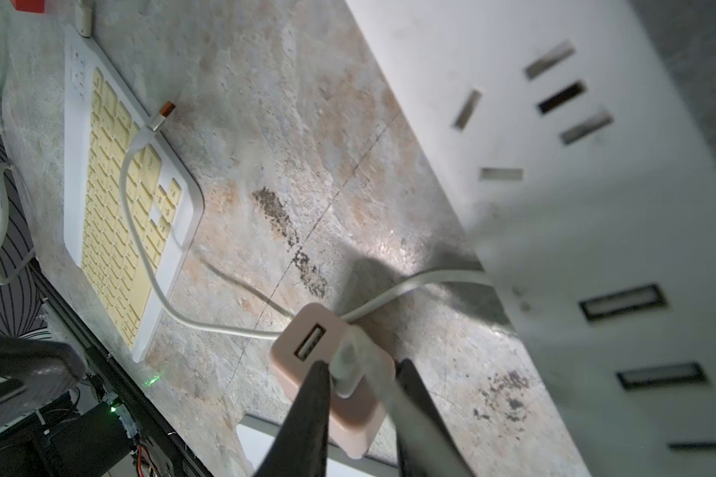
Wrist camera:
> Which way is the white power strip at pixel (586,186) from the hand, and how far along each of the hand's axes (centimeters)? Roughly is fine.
Right 4cm, up 6cm, back 1cm.
